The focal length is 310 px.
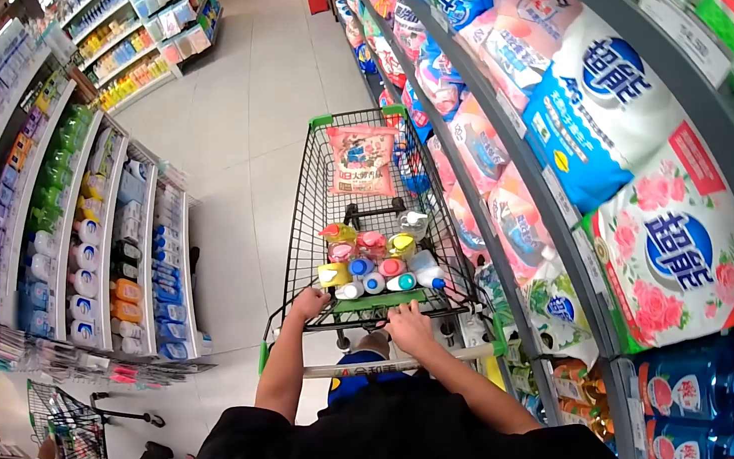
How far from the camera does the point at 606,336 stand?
0.334 m

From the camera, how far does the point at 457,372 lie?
486 millimetres

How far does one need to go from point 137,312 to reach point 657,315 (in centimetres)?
152.1

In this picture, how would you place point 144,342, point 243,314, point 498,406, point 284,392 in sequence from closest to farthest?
point 498,406 < point 284,392 < point 144,342 < point 243,314

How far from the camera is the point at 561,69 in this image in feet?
1.061

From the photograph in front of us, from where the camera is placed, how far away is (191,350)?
1.286 metres

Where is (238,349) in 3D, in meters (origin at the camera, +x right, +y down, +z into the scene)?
(-0.682, 0.627, 1.443)

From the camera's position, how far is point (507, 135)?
490mm

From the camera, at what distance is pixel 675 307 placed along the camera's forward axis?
0.201m

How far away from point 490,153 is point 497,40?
28.5 centimetres

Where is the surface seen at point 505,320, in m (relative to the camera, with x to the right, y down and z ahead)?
(0.389, 0.260, 0.790)

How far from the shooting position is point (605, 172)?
30.1 cm

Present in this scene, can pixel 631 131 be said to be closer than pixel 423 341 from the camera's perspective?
Yes

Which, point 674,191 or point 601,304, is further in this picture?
point 601,304

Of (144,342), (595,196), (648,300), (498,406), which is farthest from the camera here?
(144,342)

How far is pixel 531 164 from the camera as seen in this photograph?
1.478 feet

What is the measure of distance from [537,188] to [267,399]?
1.829ft

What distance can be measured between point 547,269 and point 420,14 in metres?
0.691

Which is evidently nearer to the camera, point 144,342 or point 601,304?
point 601,304

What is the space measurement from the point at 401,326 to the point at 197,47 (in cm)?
274.7

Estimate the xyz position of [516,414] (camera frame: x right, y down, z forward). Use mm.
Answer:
(227, 294, 380)

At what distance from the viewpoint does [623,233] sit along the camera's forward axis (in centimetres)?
26.8

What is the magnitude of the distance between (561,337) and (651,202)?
35.7 centimetres
